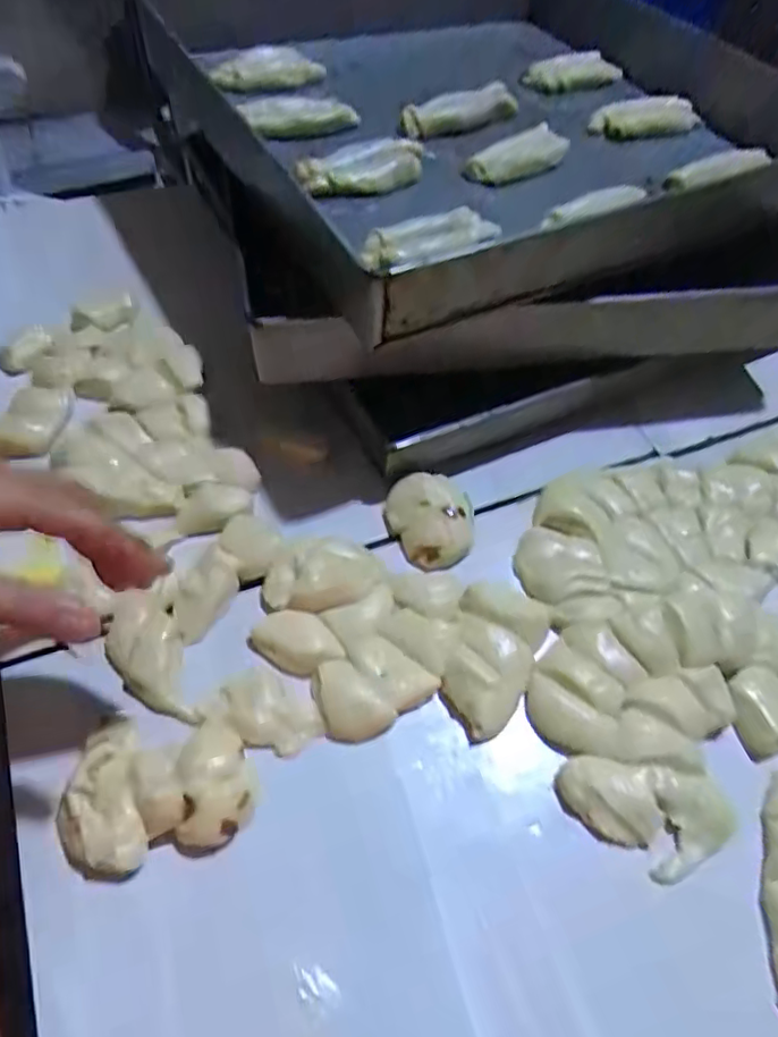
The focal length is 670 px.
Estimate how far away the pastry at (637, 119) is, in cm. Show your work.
Edges: (587, 127), (698, 115)
Physical size ≈ 10.3 cm
Size in pixels = √((698 - 587)² + (127 - 115)²) = 112 px
Depth = focal length × physical size / size in pixels = 670 × 10.3 / 112 = 61.6 cm
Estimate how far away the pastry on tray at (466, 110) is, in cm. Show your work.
Edges: (400, 126), (516, 98)
Physical size ≈ 10.4 cm
Size in pixels = √((516 - 400)² + (126 - 98)²) = 119 px
Depth = focal length × physical size / size in pixels = 670 × 10.4 / 119 = 58.6 cm
